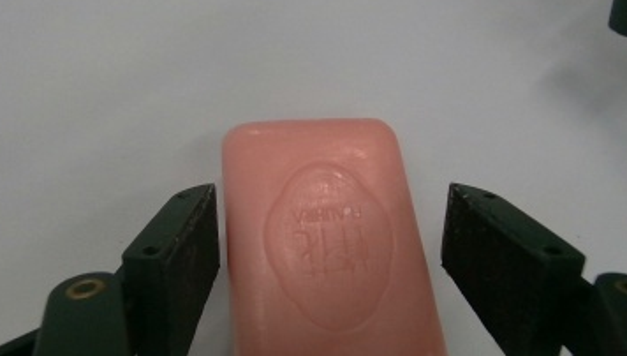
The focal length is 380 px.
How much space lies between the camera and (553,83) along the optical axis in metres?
0.17

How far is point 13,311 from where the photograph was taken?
104 millimetres

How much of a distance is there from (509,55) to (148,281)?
6.77 inches

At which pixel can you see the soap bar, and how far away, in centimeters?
(331, 249), 8.2 centimeters

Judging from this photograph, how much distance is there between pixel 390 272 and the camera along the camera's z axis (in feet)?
0.27

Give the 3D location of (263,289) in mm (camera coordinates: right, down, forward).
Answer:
(-11, 23, 78)

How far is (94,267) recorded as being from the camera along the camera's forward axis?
4.40 inches

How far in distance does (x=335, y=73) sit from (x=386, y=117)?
0.089 feet

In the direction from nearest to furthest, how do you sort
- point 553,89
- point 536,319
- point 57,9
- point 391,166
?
1. point 536,319
2. point 391,166
3. point 57,9
4. point 553,89

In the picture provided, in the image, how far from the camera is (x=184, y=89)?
0.14 m

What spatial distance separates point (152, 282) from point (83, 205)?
72 millimetres

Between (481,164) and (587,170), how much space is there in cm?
4.3

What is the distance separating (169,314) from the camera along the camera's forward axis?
65 millimetres

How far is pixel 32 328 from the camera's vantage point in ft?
0.34

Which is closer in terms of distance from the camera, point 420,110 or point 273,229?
point 273,229

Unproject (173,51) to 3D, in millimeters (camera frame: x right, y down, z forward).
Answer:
(-55, -49, 147)

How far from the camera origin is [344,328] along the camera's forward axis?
77 mm

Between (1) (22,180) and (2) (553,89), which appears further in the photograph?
(2) (553,89)
